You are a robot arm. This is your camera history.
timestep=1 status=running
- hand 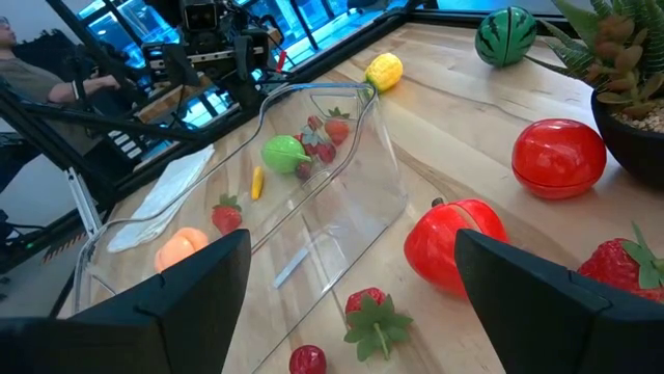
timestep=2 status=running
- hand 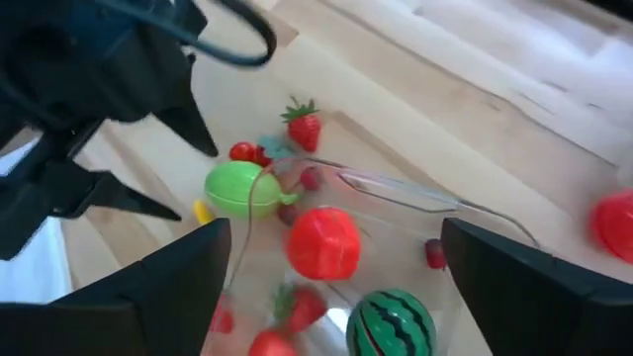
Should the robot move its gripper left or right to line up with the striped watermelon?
right
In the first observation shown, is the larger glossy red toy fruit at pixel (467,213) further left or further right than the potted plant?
left
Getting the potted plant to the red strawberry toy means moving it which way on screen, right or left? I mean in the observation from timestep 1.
left
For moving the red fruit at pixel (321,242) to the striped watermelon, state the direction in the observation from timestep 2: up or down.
down
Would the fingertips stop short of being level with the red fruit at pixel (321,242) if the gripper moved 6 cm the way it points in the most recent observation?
yep
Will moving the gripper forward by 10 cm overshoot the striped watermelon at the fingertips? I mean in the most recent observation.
yep
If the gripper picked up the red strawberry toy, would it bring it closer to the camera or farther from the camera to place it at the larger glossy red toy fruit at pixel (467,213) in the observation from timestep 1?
closer
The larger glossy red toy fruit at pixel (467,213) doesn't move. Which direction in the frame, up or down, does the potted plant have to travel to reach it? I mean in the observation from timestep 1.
down
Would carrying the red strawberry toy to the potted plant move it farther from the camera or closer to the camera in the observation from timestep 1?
closer
